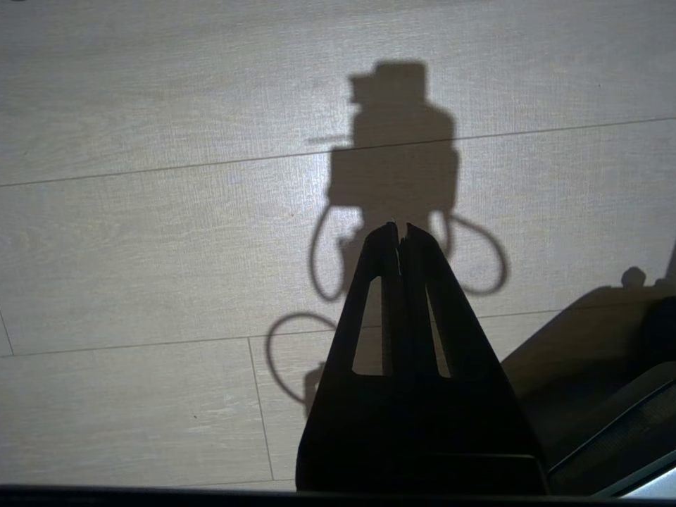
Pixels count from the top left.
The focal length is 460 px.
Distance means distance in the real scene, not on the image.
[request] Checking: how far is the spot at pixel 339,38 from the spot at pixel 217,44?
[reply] 120 mm
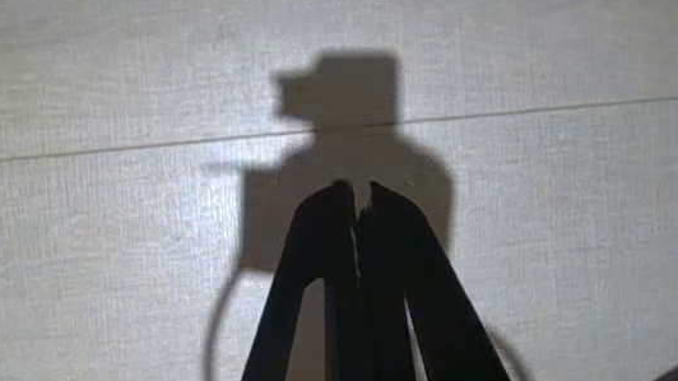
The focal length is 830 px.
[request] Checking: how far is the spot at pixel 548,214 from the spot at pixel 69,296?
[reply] 318 mm
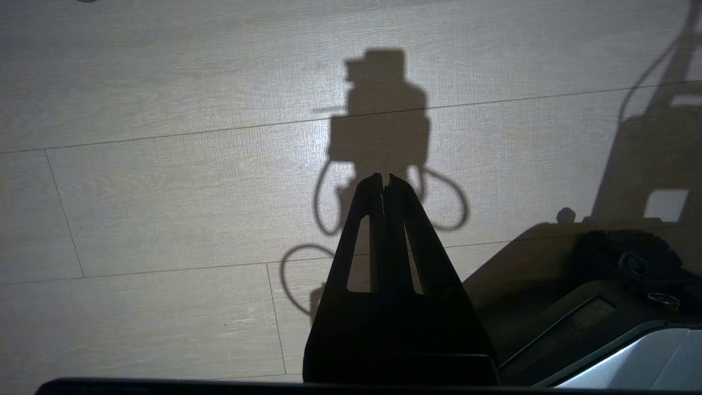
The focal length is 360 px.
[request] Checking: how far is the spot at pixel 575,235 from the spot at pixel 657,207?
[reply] 115 mm
